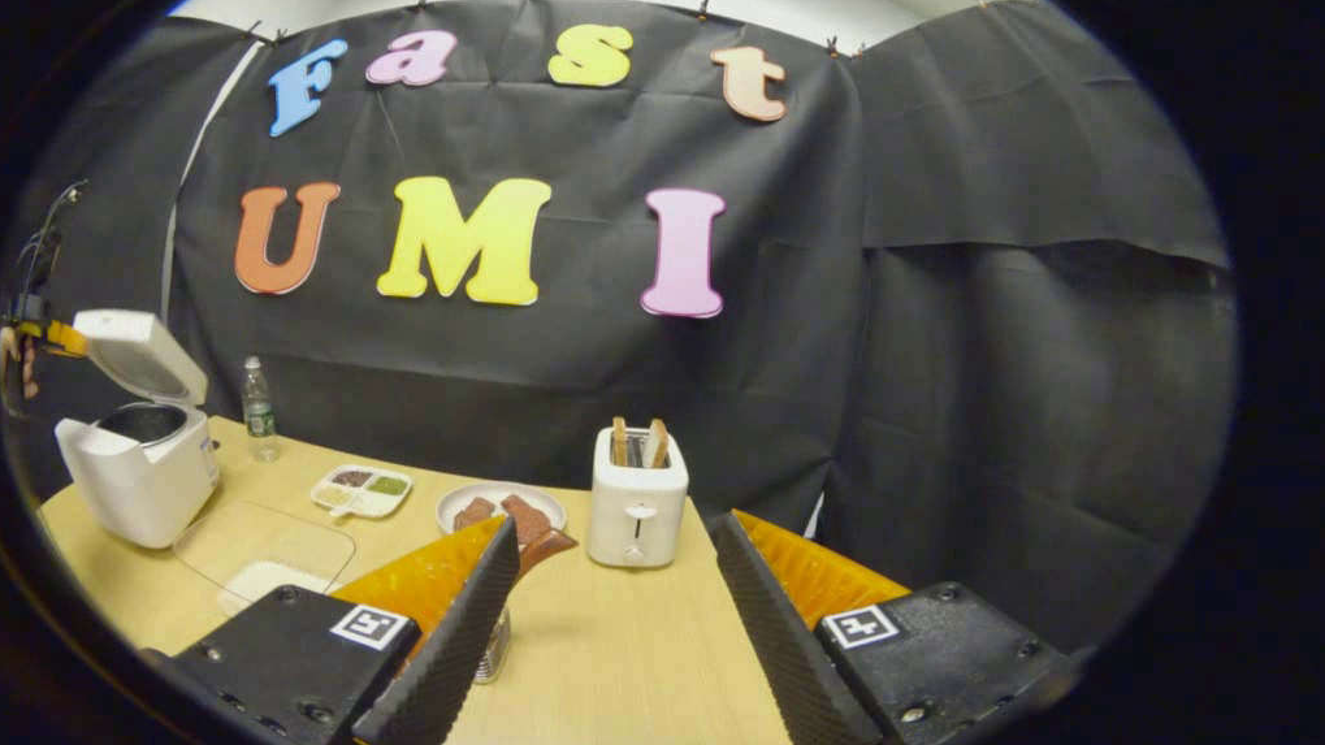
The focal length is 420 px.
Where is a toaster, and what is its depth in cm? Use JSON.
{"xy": [639, 496], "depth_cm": 48.4}
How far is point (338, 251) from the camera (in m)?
0.736
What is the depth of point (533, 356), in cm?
80.7
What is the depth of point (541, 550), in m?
0.318
